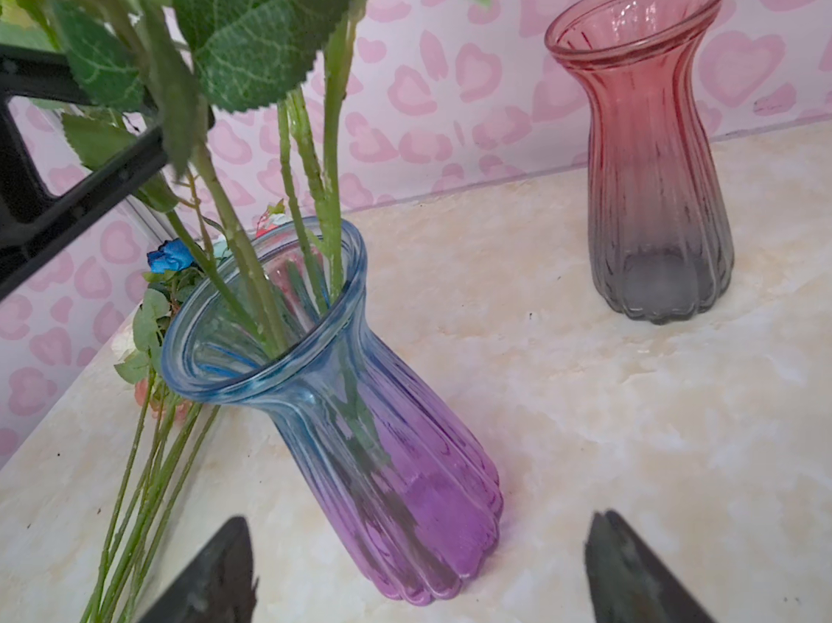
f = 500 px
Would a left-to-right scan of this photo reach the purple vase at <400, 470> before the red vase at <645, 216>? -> yes
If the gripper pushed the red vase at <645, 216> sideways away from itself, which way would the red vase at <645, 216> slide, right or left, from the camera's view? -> right
